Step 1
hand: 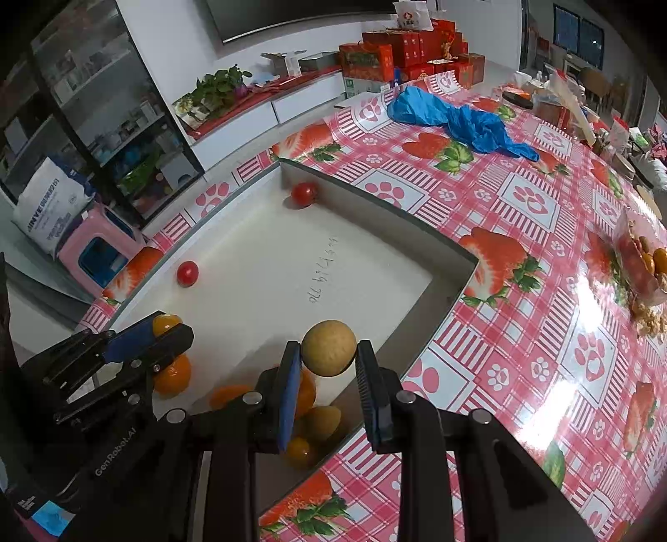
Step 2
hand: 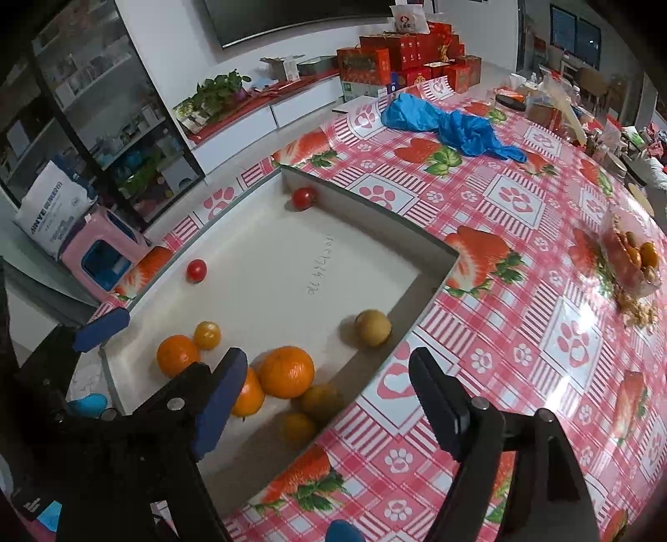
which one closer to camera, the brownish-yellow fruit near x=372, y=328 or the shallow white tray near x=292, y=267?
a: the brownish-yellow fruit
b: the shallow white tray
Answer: a
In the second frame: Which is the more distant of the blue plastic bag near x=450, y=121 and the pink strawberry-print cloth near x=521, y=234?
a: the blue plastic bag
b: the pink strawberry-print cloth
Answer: a
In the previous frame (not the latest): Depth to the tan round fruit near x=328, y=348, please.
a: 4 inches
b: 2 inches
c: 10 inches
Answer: a
